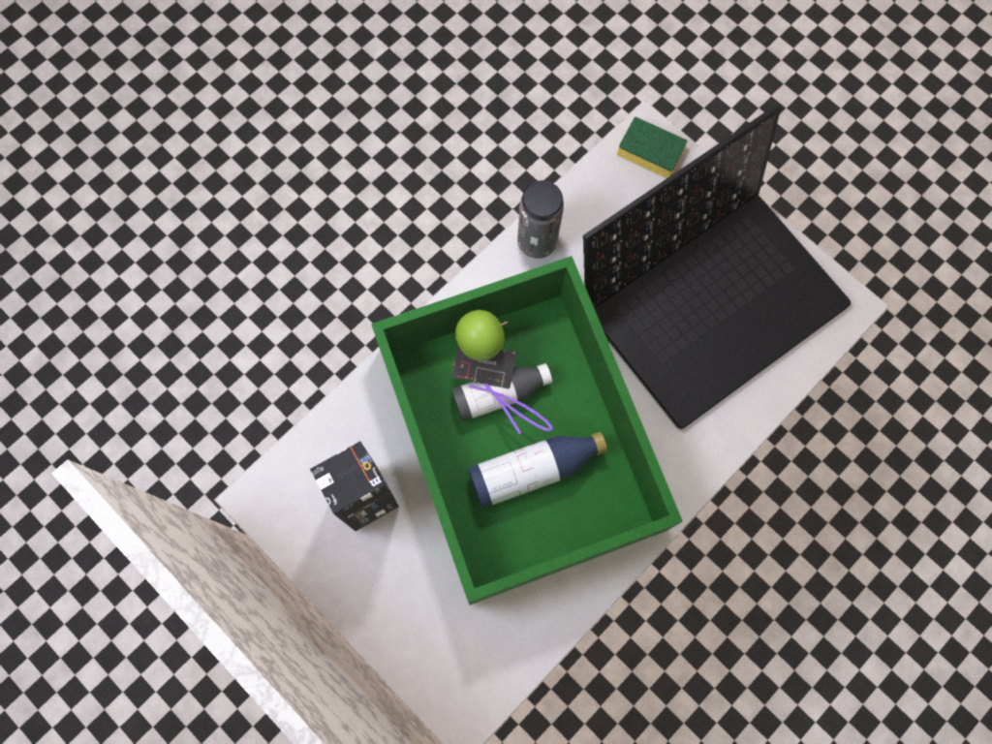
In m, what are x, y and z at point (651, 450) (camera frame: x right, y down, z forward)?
(0.208, 0.106, 1.255)

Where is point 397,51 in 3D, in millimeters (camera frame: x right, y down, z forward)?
(-246, -801, 2342)

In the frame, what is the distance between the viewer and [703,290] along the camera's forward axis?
4.704ft

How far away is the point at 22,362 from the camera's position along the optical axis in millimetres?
2114

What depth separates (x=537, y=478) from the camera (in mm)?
1308

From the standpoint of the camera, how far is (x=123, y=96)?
230.1 centimetres

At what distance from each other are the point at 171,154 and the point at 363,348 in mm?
685

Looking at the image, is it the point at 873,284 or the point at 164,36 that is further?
the point at 164,36

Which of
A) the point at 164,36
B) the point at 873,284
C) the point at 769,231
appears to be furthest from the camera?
the point at 164,36

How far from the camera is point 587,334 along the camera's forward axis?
1.344m

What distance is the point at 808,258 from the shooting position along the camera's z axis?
145.0 cm

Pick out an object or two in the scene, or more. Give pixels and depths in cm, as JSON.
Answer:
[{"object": "card", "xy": [485, 369], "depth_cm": 134.6}, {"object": "laptop", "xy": [706, 278], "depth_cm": 143.8}]

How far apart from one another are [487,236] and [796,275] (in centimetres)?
92.2

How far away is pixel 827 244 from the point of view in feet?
7.256

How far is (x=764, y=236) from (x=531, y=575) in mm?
652

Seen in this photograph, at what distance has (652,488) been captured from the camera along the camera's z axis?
1277 mm

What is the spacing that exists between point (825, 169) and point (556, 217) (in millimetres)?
1203

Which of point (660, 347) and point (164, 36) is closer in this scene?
point (660, 347)
